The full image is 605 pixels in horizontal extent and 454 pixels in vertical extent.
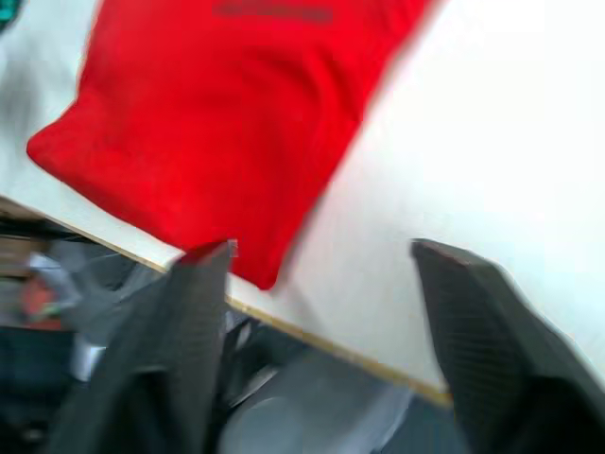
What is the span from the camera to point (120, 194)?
0.638ft

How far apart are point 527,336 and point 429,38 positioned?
0.347 feet

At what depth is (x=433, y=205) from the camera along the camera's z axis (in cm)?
11.8

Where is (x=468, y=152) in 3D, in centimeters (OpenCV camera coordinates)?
(5.2, -2.2, 11.4)

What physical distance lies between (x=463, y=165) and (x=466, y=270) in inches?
2.05

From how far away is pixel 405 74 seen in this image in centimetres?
13.0

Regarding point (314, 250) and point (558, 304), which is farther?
point (314, 250)

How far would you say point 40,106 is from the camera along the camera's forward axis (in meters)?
0.330

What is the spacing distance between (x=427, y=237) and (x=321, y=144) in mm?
48

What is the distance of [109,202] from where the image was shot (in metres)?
0.205

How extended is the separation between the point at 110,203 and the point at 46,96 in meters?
0.197

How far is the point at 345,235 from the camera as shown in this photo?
5.17 inches

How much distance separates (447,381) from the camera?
81mm

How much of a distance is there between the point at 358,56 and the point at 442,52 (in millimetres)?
28

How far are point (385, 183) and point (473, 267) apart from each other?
0.059 meters

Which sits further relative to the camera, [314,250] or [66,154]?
[66,154]

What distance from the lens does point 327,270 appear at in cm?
13.2

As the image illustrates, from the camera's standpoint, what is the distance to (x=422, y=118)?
0.124 meters

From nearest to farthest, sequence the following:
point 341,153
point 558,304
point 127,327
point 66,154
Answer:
point 127,327 < point 558,304 < point 341,153 < point 66,154

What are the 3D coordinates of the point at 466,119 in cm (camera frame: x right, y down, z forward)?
(5.2, -3.3, 11.6)

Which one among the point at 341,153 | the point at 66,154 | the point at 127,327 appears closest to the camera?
the point at 127,327

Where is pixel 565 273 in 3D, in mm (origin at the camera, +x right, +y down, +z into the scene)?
(68, 13, 95)
